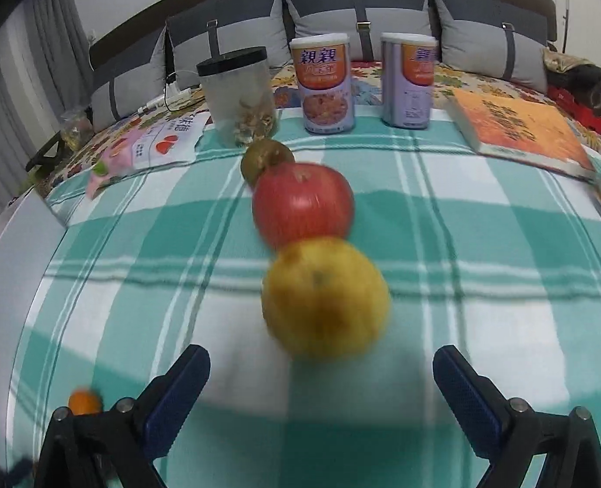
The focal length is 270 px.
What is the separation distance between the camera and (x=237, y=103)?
0.286m

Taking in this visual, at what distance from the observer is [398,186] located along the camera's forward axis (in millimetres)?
219

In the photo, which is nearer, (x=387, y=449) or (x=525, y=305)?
(x=387, y=449)

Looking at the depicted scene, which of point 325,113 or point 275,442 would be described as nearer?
point 275,442

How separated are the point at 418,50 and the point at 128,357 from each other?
0.385 meters

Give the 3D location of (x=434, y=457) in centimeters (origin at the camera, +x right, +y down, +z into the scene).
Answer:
(6.6, 10.6, 9.1)

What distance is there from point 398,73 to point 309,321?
276 millimetres

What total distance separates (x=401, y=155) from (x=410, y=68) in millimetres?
105

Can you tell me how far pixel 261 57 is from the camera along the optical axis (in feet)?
0.823

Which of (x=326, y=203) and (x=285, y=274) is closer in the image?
(x=285, y=274)

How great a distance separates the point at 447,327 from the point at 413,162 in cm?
17.0

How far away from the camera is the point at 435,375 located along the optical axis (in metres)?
0.094

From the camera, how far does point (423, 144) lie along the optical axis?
26.1cm

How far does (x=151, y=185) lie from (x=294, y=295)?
0.291 m

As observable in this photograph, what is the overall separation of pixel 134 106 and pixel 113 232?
1.170 m

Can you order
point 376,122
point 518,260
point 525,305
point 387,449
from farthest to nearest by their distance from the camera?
point 376,122
point 518,260
point 525,305
point 387,449

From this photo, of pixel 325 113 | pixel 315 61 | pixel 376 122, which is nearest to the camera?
pixel 315 61

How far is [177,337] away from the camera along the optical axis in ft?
0.533

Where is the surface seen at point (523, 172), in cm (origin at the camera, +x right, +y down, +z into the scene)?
(24.0, -8.7, 21.1)

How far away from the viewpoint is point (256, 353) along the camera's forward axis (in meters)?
0.148

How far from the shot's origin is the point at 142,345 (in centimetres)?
16.3

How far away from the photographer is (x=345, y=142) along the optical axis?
0.918 feet

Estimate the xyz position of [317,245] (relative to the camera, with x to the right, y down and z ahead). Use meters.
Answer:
(0.008, 0.001, 0.130)
